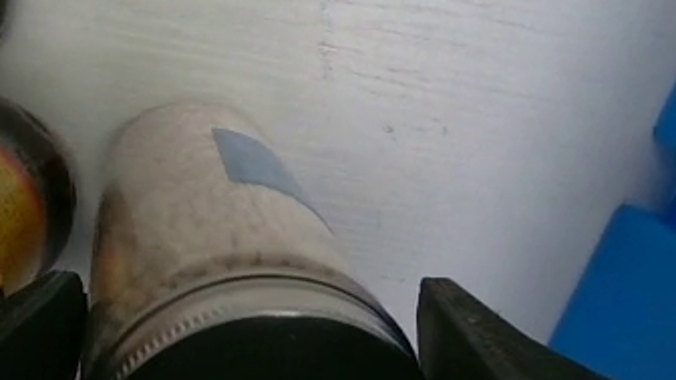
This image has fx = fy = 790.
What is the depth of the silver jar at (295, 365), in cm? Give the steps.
Real size ≈ 5.3 cm
Opposite edges: (91, 344), (423, 379)
Apparent size = √((423 - 91)² + (379 - 344)²) = 334 px
Distance from the camera = focal length · real size / apparent size = 790 · 5.3 / 334 = 12.5 cm
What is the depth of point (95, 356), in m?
0.12
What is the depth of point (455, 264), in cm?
27.9
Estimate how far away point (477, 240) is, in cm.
27.7
